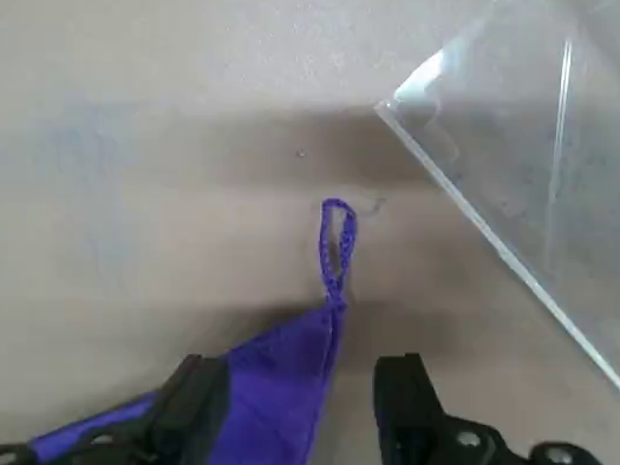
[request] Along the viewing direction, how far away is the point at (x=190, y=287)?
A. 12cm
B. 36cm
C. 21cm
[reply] C
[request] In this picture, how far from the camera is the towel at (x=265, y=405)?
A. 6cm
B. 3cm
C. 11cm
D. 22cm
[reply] D
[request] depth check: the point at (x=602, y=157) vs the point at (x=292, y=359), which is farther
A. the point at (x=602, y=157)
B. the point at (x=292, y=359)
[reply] B
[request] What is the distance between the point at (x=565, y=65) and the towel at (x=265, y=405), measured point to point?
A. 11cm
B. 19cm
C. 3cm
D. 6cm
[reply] B
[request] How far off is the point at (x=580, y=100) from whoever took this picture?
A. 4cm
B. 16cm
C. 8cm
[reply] B
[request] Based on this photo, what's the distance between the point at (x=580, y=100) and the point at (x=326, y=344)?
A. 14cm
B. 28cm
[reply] A
